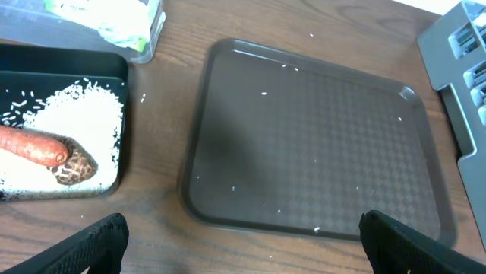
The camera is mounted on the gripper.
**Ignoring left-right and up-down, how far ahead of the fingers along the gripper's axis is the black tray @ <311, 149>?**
25.8cm

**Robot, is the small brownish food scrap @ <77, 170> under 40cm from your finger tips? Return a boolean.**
true

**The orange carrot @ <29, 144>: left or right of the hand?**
left

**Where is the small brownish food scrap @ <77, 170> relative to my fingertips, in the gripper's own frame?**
left: 18.3cm / down: 7.8cm / forward: 15.2cm

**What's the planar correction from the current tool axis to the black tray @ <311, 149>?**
right: 10.1cm / down: 10.9cm

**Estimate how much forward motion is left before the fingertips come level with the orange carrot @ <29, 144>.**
14.1cm

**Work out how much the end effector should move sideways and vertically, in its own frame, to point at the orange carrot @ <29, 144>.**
left: 21.2cm / down: 4.0cm

